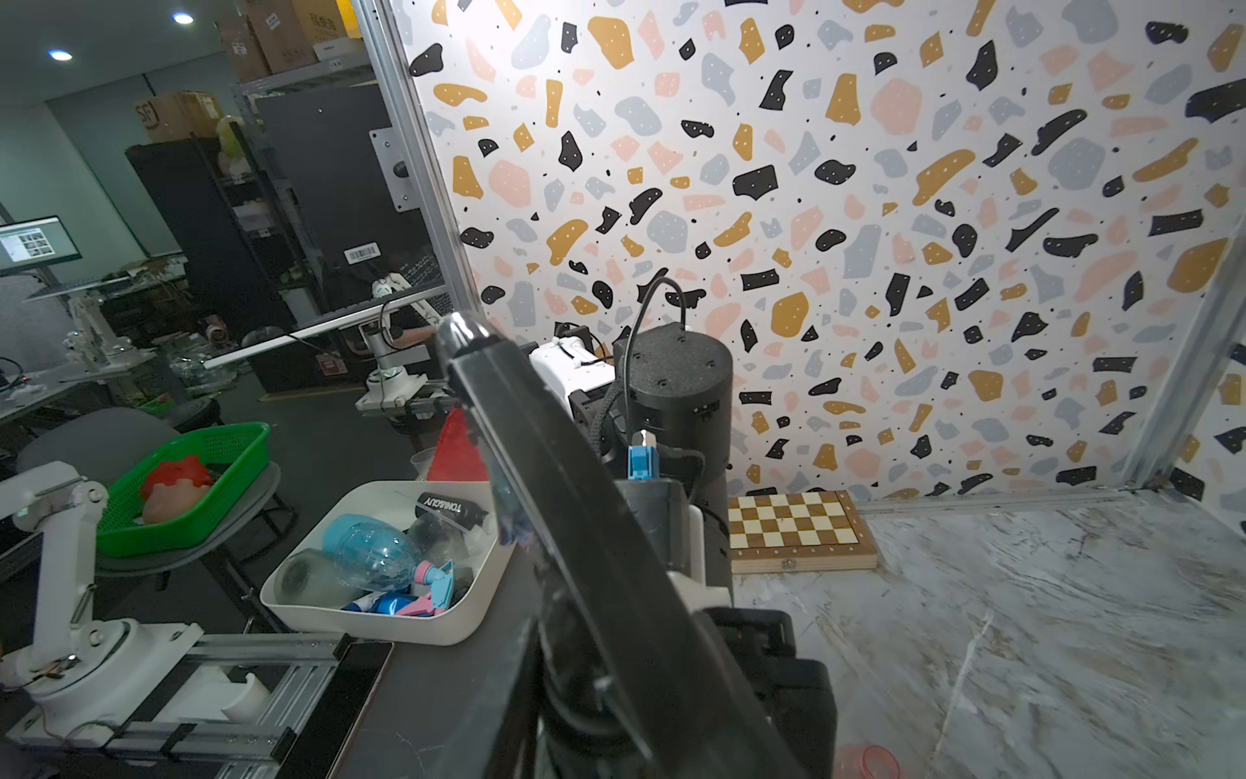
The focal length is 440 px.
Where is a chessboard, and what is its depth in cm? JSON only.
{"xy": [802, 531], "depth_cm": 65.6}
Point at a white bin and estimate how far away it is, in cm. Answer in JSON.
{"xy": [378, 498], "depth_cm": 83.0}
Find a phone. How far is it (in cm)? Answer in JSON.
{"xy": [317, 750], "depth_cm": 53.0}
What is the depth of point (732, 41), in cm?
52.0
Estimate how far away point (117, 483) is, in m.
1.013
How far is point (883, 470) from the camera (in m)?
0.756
